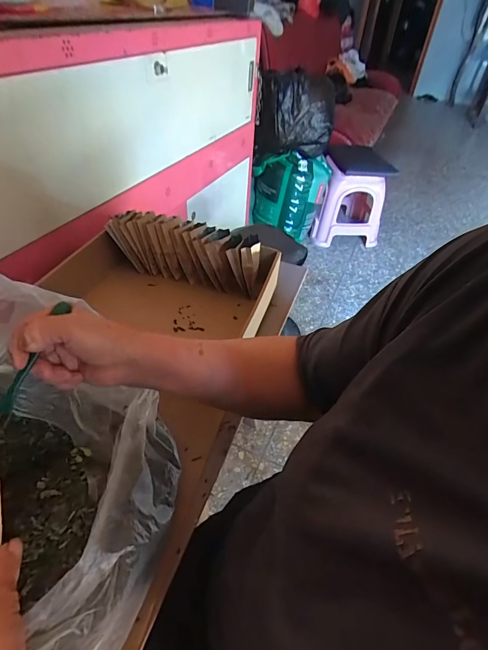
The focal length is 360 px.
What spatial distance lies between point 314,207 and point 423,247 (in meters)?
0.733

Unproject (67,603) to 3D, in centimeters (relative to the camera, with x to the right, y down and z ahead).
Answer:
(-12.6, 19.9, 25.7)

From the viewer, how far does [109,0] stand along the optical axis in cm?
96.4

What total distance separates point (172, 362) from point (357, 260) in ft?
5.475

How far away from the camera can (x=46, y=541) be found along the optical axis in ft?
0.939

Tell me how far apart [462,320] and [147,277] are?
1.933 ft

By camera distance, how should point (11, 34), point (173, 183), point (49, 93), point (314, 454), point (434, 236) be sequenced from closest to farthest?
1. point (314, 454)
2. point (11, 34)
3. point (49, 93)
4. point (173, 183)
5. point (434, 236)

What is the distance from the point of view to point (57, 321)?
31.4 centimetres

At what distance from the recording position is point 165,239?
25.02 inches

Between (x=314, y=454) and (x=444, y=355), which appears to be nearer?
(x=444, y=355)

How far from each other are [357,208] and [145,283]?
1.832 metres

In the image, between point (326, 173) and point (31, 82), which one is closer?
point (31, 82)

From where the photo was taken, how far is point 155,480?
0.362 meters

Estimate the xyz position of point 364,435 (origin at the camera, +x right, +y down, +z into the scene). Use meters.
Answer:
(0.073, 0.068, 0.221)

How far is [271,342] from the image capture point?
39.4 centimetres

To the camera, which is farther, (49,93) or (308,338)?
(49,93)

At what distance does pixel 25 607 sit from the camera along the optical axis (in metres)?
0.258

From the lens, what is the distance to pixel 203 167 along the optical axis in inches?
44.93

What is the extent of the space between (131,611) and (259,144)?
160.8cm

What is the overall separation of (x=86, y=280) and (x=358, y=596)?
72.6 centimetres

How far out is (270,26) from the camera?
214.2cm

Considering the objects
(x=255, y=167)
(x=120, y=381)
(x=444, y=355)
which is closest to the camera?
(x=444, y=355)

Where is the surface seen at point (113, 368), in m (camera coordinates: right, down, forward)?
(-0.122, 0.040, 0.335)
